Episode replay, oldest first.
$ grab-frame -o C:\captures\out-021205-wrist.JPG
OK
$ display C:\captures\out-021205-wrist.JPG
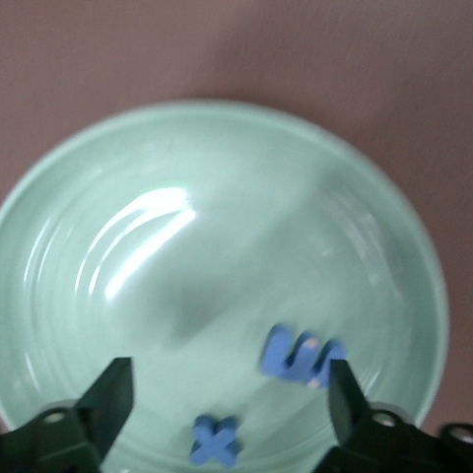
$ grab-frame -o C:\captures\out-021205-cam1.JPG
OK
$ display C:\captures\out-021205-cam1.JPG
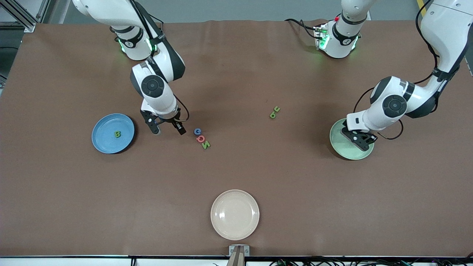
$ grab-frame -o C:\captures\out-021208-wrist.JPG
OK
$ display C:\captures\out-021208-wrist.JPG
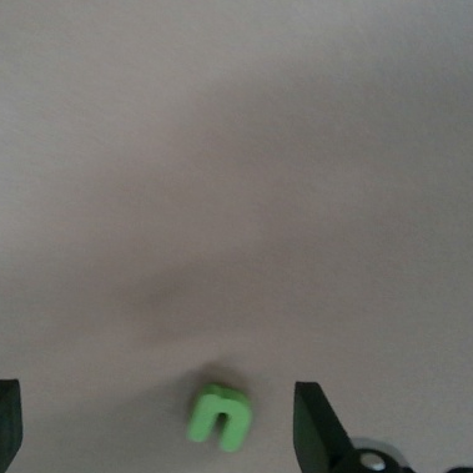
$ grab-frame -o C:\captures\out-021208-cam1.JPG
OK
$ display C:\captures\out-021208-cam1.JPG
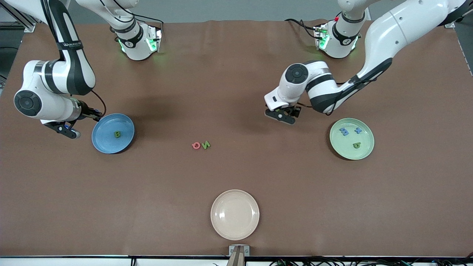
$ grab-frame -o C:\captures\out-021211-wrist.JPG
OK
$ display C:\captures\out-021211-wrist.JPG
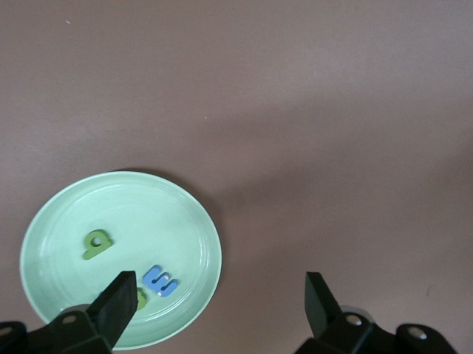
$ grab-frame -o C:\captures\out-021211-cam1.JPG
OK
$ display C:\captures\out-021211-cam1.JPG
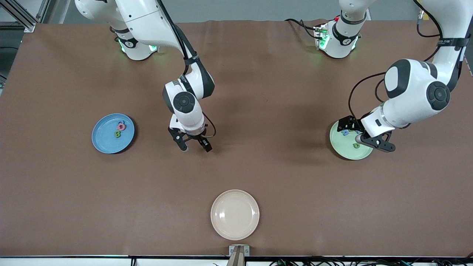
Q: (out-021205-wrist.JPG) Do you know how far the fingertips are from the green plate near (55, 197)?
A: I'd put it at 0.109 meters.
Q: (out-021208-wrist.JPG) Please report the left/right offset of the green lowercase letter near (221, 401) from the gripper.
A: Looks like 0.024 meters right.
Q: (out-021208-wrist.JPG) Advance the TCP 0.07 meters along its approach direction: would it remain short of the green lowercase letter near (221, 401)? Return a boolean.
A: false
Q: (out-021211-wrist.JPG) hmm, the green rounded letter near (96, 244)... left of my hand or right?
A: Pretty sure it's left.
